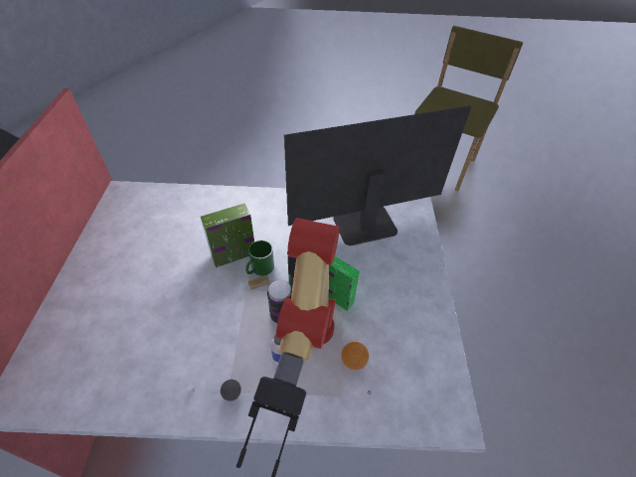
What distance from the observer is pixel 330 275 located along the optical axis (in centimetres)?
125.1

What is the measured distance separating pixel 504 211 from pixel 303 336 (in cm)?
224.7

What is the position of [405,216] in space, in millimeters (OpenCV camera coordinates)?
(353, -90, 1615)

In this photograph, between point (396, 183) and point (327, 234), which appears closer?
point (327, 234)

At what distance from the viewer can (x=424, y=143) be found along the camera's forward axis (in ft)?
4.40

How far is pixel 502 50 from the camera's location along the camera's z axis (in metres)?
2.39

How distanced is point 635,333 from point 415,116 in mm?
1772

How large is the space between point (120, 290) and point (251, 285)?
1.442 ft

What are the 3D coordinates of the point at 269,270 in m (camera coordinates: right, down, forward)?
(-0.168, 0.112, 1.401)

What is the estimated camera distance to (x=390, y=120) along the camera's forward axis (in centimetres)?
122.6

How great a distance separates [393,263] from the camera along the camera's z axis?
1454 mm

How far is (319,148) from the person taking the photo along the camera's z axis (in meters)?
1.22

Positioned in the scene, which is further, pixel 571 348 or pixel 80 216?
pixel 571 348

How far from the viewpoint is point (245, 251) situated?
1.43m

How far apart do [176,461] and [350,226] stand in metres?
1.18

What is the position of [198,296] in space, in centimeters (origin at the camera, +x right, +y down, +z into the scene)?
(-40.0, 19.4, 134.2)

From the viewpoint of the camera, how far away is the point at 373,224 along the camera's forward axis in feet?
5.04

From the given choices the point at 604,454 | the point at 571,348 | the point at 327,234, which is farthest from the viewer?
the point at 571,348

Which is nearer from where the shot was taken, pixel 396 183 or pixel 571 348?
pixel 396 183

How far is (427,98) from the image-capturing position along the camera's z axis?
263.1cm

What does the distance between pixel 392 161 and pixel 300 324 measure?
770mm

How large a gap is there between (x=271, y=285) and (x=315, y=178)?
376 mm

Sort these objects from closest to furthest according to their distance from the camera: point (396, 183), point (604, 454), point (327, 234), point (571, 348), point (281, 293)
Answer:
1. point (327, 234)
2. point (281, 293)
3. point (396, 183)
4. point (604, 454)
5. point (571, 348)
